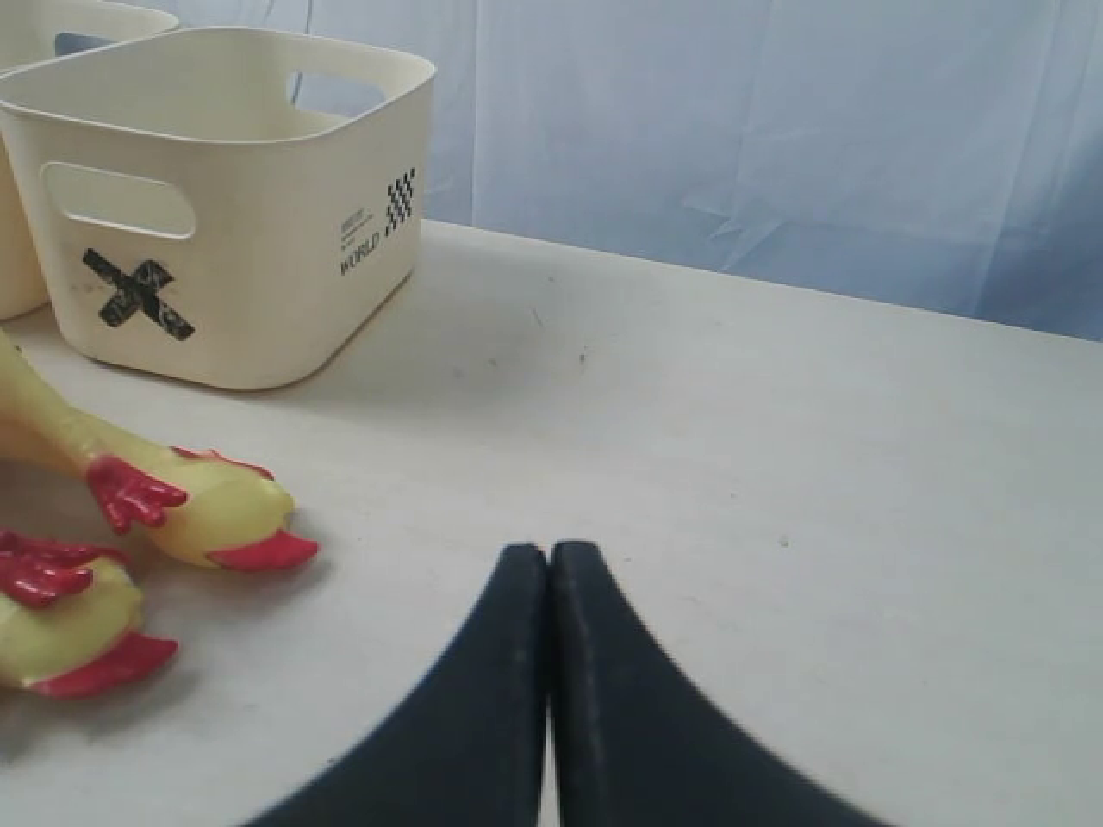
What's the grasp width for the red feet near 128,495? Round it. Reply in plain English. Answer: I'd put it at 1 inch.
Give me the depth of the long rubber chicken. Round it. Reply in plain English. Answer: Roughly 13 inches from the viewpoint.
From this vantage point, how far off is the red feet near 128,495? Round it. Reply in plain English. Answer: The camera is 12 inches from the red feet near 128,495.
